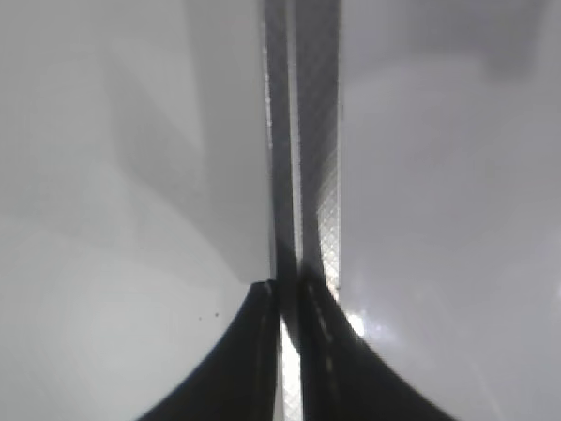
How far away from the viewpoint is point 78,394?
0.140m

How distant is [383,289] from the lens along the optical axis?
129 mm

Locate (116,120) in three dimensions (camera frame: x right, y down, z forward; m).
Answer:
(-0.037, -0.021, 0.105)

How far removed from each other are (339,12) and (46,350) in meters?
0.118

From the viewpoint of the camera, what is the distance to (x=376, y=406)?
6.8cm

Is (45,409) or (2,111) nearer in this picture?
(2,111)

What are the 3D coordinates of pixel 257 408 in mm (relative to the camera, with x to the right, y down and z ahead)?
(-3, 29, 68)

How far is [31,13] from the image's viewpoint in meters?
0.094

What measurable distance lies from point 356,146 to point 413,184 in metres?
0.018

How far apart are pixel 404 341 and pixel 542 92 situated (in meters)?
0.077

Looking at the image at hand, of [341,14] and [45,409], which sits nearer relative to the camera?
[341,14]

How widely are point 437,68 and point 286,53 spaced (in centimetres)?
3.5

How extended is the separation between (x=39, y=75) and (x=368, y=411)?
93 millimetres

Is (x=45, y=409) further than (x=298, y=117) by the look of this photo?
Yes

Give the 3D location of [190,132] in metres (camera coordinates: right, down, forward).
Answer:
(-0.021, -0.018, 0.107)

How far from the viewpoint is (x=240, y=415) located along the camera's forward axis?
0.065m

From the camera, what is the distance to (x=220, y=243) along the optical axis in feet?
0.395

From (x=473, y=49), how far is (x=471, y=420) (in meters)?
0.118

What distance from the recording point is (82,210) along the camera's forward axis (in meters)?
0.115

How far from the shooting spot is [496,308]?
136 millimetres

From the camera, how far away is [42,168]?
0.359ft
